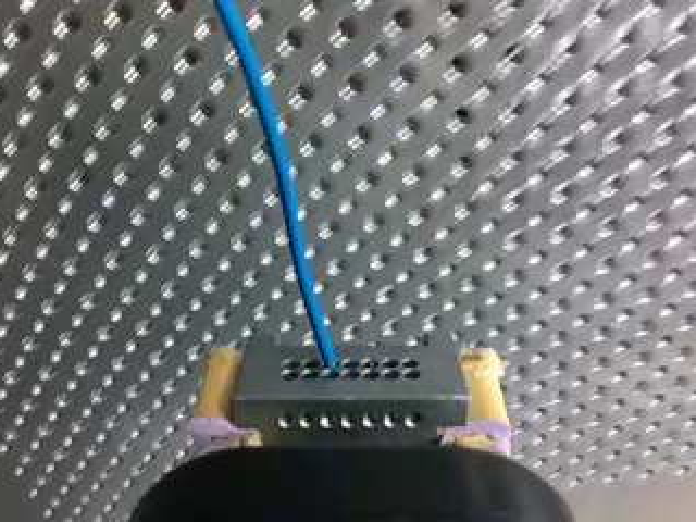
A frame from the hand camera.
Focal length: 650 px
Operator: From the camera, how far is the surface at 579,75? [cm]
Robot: Somewhere near 25.0 cm.
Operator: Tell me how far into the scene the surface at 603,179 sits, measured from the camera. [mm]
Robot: Somewhere near 273 mm.
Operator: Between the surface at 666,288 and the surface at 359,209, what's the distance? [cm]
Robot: Looks like 14.7 cm.
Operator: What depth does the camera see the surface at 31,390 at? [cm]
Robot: Looks like 34.5 cm.
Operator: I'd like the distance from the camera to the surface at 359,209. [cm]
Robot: I'd estimate 28.2 cm.
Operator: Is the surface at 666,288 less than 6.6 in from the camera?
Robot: No
